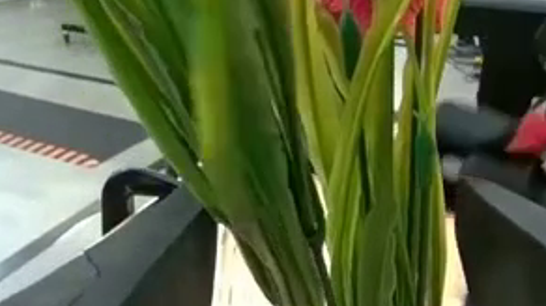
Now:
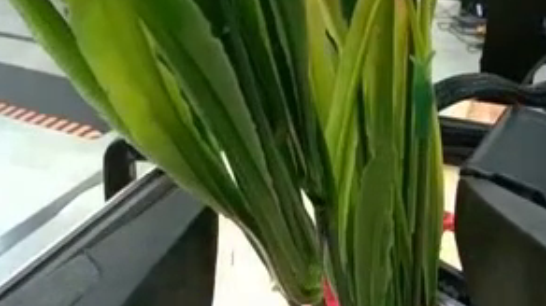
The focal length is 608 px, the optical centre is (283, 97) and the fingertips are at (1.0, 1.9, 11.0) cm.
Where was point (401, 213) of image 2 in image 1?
[404, 259]
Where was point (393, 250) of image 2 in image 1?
[396, 295]
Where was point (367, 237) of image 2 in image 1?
[370, 284]
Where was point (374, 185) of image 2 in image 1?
[377, 232]
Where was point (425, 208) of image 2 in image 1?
[428, 253]
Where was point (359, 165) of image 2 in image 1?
[362, 213]
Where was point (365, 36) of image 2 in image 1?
[365, 91]
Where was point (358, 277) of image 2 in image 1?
out of view
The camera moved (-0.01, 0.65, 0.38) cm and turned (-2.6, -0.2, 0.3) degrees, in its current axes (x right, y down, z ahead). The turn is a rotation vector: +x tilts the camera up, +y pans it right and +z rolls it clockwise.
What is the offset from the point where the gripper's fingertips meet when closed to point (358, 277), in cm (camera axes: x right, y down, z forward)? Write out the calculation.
Match in image 1: out of view, so can't triangulate
Depth ≈ 12.2 cm
Right of the camera = (x - centre x) · depth / focal length = (358 - 283) · 12.2 / 608 = 1.5 cm
Down from the camera = (y - centre y) · depth / focal length = (277 - 97) · 12.2 / 608 = 3.6 cm
Offset = (right, down, depth) - fingertips = (1.5, 3.6, 12.2) - (1.0, 1.9, 11.0) = (0.5, 1.7, 1.2) cm
Would closing now pinch that exact spot? no
